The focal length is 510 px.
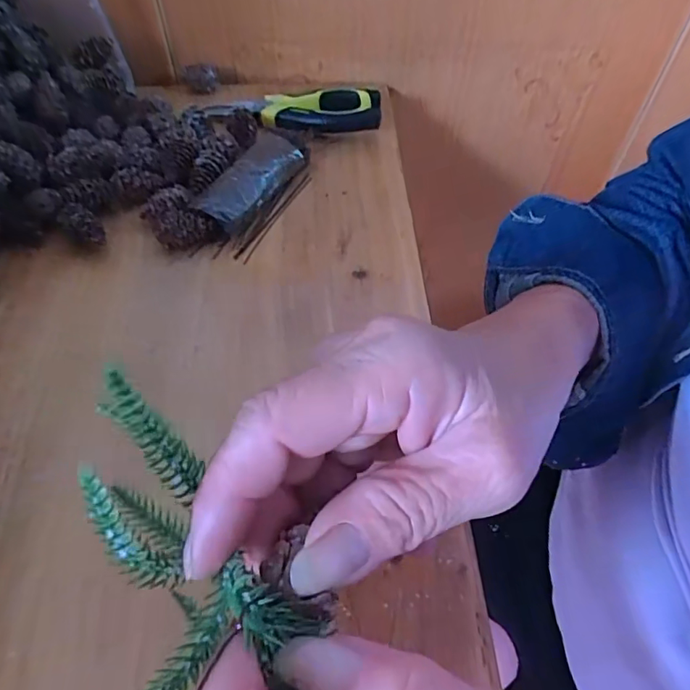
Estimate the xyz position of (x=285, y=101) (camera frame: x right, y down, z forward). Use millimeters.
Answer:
(-49, -200, 417)

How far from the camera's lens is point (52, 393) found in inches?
10.52

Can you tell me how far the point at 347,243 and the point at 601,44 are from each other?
0.31 m

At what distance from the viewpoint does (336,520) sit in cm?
13.1

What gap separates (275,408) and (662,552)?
9.95 inches

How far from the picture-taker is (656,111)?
0.49m

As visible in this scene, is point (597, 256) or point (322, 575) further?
point (597, 256)

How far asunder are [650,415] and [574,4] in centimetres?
35.3

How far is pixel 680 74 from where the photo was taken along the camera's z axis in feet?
1.52

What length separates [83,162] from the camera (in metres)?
0.34

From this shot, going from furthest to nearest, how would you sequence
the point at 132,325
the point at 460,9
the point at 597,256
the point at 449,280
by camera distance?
1. the point at 449,280
2. the point at 460,9
3. the point at 132,325
4. the point at 597,256

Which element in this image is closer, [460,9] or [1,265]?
[1,265]

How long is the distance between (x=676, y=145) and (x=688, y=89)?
0.27 meters

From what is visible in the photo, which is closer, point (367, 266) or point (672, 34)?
point (367, 266)

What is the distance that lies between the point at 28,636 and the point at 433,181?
0.56 metres

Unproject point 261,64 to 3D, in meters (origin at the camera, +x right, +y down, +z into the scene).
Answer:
(-0.075, -0.253, 0.456)

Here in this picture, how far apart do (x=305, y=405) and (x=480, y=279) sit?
2.036 ft

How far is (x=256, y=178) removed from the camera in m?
0.35

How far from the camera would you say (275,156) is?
364mm

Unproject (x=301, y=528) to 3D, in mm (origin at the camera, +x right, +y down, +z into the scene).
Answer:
(-12, 50, 139)

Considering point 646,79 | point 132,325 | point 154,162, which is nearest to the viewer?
point 132,325

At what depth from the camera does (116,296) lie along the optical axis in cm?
31.3

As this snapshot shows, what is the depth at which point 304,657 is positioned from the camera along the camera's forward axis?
4.44 inches
